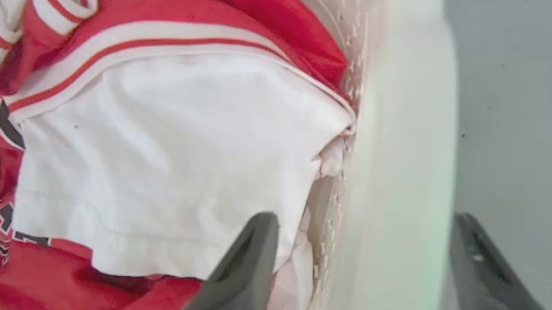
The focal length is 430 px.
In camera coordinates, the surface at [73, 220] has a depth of 0.208m.
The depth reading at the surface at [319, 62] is 0.207m.
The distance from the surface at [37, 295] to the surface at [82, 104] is 0.097m.
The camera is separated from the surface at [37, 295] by 0.224m.
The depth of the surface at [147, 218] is 0.198m.
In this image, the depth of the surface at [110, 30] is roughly 0.200m.
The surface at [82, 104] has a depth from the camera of 0.208m.
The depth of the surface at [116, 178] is 0.203m.
